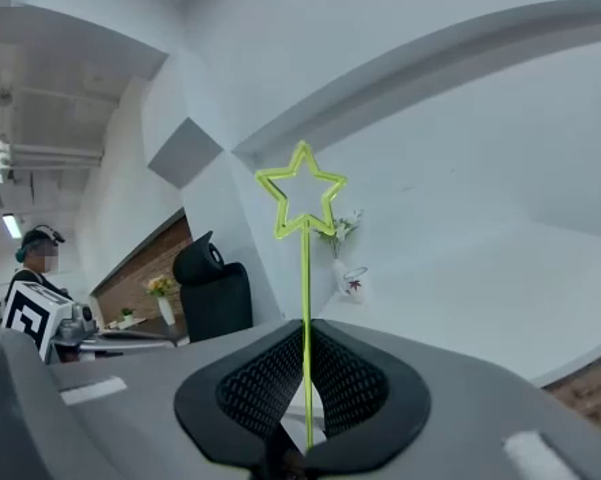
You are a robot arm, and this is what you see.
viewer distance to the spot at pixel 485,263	45.5 centimetres.
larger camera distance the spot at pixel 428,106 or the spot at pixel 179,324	The spot at pixel 179,324.
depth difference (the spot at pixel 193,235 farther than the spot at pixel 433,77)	43.9 centimetres.
